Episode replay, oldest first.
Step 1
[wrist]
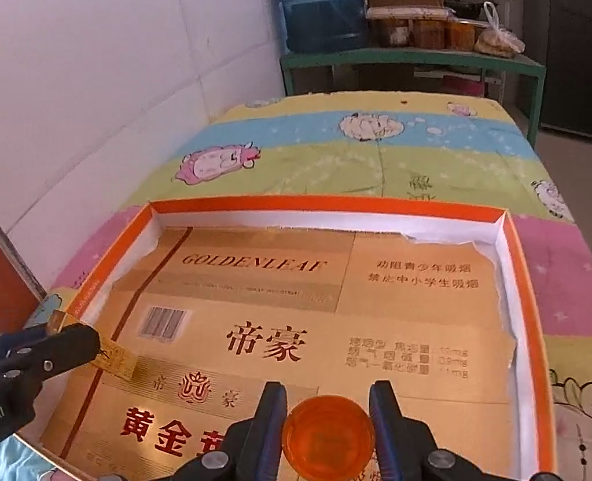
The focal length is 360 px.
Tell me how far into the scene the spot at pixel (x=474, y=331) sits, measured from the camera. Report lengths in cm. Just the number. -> 18.3
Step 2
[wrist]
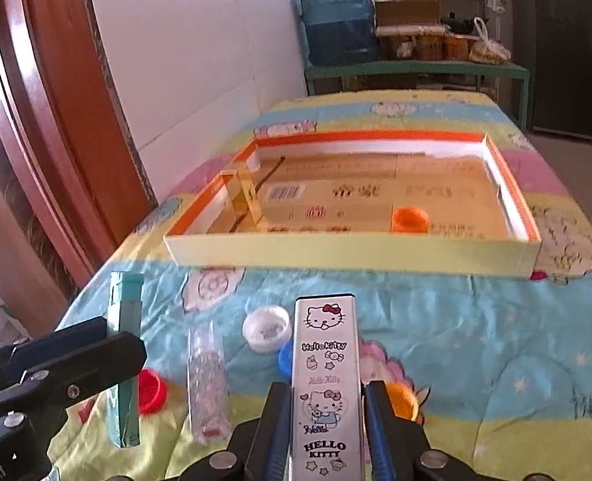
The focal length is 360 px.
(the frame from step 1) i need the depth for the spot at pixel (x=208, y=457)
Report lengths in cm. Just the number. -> 7.2
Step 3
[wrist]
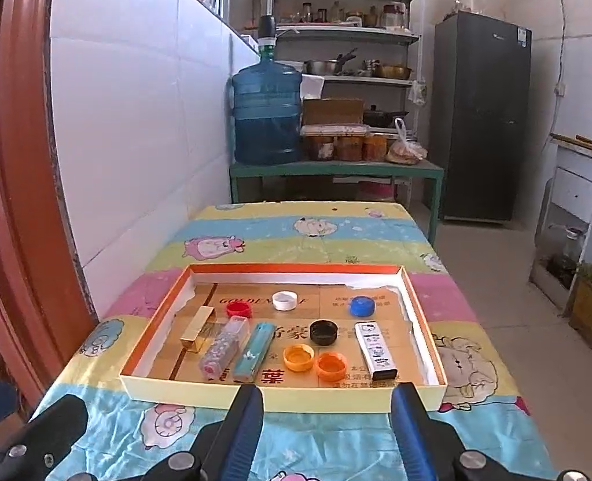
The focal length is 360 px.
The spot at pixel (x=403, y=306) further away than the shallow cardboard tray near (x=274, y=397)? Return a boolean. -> true
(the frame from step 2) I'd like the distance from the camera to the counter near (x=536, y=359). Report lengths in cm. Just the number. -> 16.7
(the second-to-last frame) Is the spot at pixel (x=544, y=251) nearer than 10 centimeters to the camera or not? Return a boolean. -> false
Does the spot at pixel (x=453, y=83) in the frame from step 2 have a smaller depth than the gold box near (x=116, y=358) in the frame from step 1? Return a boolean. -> false
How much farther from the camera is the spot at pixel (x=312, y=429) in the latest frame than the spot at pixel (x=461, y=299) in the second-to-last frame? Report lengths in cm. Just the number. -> 4.7
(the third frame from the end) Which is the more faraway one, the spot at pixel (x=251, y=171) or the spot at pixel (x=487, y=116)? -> spot at pixel (x=487, y=116)
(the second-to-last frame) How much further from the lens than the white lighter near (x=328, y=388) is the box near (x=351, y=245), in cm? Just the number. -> 13.5
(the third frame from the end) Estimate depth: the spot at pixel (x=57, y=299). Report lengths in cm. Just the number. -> 28.2
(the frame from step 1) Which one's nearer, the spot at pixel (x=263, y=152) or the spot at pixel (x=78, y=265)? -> spot at pixel (x=78, y=265)
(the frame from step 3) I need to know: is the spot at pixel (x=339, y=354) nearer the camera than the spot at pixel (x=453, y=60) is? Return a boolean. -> true
